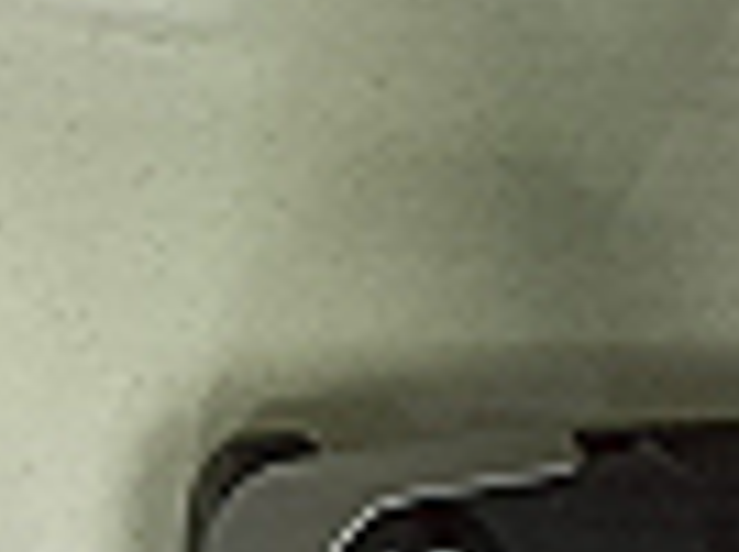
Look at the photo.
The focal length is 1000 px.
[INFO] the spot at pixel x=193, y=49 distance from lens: 31 in
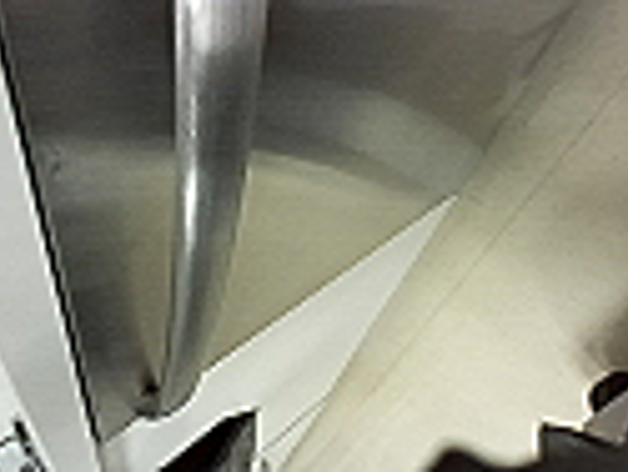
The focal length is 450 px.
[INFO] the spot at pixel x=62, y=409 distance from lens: 13 in
